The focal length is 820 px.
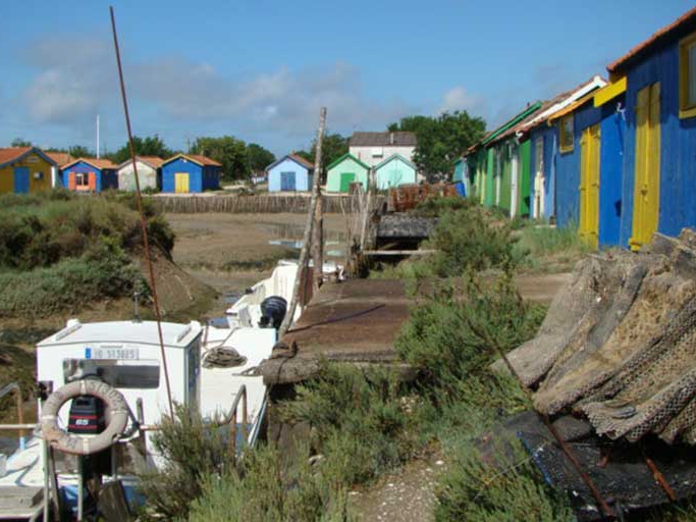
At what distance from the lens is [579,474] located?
394 cm

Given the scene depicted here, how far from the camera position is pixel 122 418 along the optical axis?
695cm

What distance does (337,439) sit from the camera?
6.16 metres

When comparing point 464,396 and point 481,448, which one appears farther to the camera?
point 464,396

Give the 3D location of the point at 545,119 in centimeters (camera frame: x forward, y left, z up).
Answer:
(1855, -445, 317)

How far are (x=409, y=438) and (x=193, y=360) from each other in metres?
3.55

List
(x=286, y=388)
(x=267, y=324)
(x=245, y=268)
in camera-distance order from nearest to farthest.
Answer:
(x=286, y=388) < (x=267, y=324) < (x=245, y=268)

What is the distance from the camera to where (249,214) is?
6162 cm

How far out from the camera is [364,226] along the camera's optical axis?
18.3m

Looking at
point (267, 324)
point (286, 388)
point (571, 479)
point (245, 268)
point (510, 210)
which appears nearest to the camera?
point (571, 479)

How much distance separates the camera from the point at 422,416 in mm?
6486

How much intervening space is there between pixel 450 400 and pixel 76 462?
3.30m

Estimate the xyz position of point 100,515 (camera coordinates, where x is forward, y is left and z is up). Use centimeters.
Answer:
(688, 208, -214)

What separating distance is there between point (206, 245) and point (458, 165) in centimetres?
1617

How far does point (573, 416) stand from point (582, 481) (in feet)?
1.54

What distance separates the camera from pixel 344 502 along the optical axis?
4.30 meters

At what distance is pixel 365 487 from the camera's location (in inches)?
228

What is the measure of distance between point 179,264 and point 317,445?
103 feet

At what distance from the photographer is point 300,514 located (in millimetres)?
4298

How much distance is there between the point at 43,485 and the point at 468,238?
320 inches

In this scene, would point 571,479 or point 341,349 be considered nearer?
point 571,479

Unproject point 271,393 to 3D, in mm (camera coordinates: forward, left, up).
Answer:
(7405, 690, -1190)

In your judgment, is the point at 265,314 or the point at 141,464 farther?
the point at 265,314
